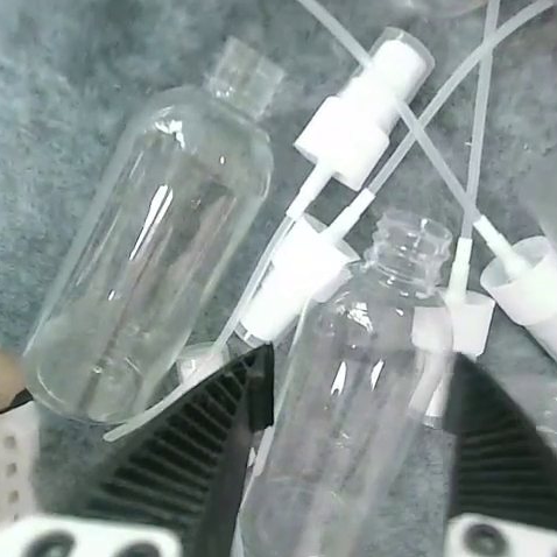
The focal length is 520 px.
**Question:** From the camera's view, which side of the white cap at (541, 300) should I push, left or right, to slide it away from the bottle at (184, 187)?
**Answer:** left

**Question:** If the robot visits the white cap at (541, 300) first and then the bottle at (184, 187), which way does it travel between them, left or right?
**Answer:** left

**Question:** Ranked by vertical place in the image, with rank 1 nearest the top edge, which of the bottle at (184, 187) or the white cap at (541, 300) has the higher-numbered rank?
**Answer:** the white cap

